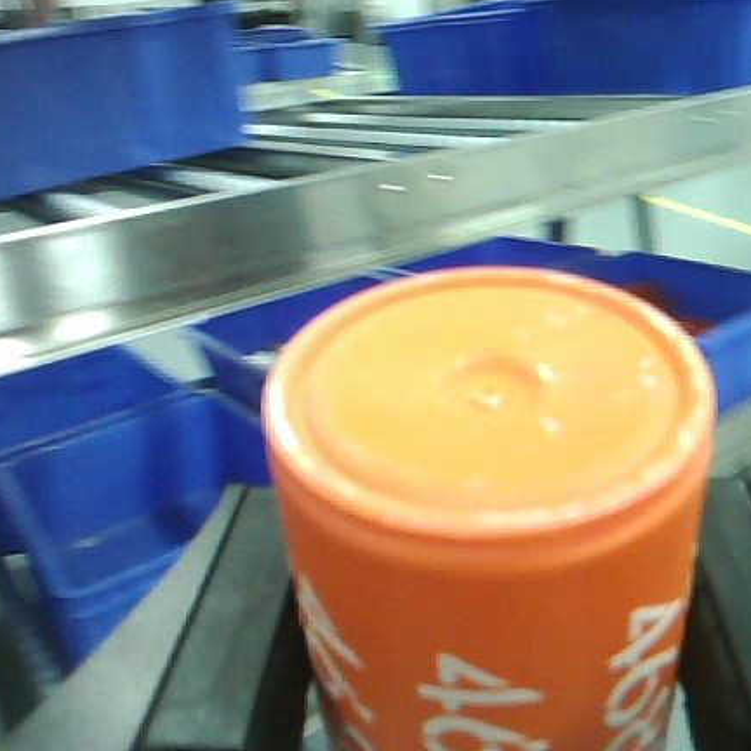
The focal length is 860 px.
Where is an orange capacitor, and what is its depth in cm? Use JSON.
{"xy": [492, 510], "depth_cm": 7.5}
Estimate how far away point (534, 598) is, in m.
0.077
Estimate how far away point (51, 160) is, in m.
0.951
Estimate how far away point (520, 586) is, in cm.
7.6
